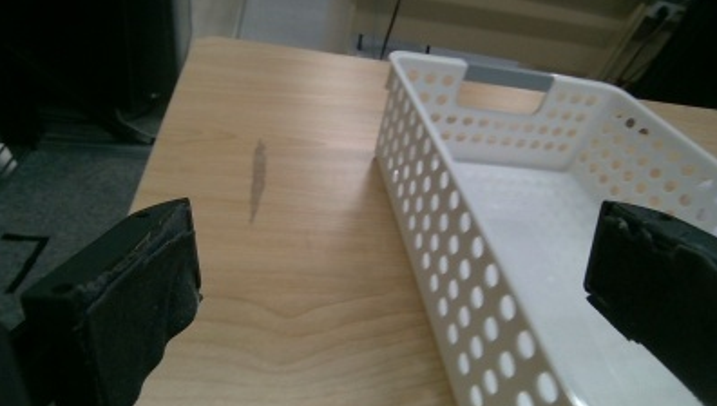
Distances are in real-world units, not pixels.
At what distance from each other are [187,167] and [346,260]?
12.9 cm

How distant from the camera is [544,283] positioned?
0.850ft

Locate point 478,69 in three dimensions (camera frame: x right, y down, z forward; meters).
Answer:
(0.092, -0.102, 0.302)

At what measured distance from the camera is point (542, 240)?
291 millimetres

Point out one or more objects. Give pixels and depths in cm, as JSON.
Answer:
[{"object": "basket", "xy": [473, 261], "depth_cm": 17.0}]

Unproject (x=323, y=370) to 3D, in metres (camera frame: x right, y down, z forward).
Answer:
(-0.017, 0.080, 0.185)

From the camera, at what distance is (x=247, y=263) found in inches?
8.68

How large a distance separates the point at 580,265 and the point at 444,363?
0.145m

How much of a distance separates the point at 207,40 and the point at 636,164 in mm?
426

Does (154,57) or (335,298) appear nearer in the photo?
(335,298)

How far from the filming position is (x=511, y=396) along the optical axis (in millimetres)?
145

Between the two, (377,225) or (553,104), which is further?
(553,104)

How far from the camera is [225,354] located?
0.592 ft

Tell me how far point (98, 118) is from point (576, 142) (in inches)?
51.32

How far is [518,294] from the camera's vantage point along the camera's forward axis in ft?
0.448

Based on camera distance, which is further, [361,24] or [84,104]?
[361,24]

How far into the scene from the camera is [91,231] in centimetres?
98.0

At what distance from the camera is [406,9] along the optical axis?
1.478m
